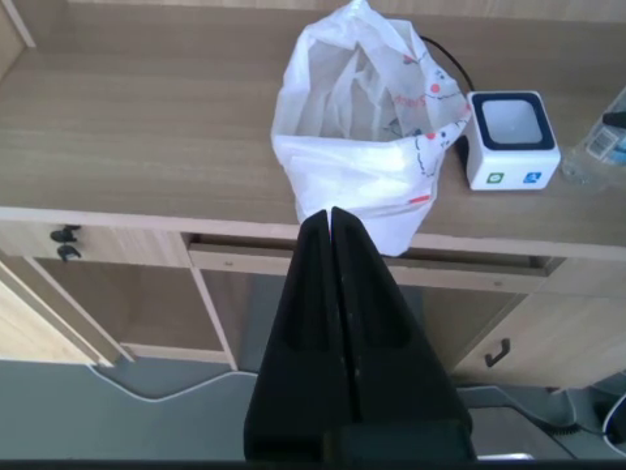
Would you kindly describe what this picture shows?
A black gripper points toward a wooden desk holding a white plastic bag, a small white device with a square top and a clear plastic bottle, with cabinets and a grey floor below.
What distance separates the point at 313,120 from the camera in cm? Tell me briefly.
Estimated at 50.6 cm.
Say the depth of the bag located at 359,124. (in cm) Tell me briefly.
Approximately 51.8 cm.
Compared with the point at 161,286, is the point at 507,127 closer to the camera?
Yes.
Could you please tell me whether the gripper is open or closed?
It looks closed.
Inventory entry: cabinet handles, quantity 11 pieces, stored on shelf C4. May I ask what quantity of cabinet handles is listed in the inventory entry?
11 pieces.
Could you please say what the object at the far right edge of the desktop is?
A clear plastic bottle.
